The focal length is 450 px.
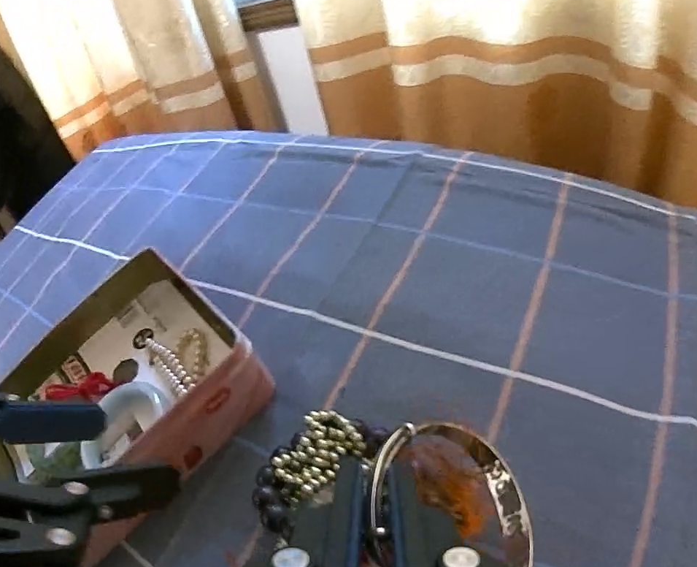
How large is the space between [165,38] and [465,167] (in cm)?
68.3

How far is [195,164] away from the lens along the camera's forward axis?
47.2 centimetres

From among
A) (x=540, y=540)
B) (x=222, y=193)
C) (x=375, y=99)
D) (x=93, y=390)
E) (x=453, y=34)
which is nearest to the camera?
(x=540, y=540)

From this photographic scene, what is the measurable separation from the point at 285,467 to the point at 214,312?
95mm

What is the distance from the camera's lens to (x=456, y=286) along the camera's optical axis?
278mm

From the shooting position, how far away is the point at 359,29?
66.8 centimetres

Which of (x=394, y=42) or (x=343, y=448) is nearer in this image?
(x=343, y=448)

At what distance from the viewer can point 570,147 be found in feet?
2.147

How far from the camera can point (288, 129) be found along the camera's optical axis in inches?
39.41

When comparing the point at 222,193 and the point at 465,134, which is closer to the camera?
the point at 222,193

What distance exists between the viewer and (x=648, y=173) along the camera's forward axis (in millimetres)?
569

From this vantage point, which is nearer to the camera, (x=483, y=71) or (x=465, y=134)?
(x=483, y=71)

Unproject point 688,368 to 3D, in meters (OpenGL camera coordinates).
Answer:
(0.195, -0.040, -0.199)

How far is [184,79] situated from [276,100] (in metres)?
0.231

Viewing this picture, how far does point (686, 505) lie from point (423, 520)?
0.174m

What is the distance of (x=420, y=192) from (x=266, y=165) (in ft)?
0.542

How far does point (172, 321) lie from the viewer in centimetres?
31.3

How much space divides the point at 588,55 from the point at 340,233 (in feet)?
1.756

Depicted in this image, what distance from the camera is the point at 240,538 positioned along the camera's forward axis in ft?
0.643

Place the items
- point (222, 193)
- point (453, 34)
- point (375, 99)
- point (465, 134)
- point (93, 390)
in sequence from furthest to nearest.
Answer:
point (375, 99)
point (465, 134)
point (453, 34)
point (222, 193)
point (93, 390)

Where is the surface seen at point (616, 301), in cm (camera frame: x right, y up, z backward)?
(16.5, -0.5, -24.2)

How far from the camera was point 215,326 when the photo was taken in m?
0.290

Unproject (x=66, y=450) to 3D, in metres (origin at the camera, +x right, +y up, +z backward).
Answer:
(-0.190, -0.101, -0.238)
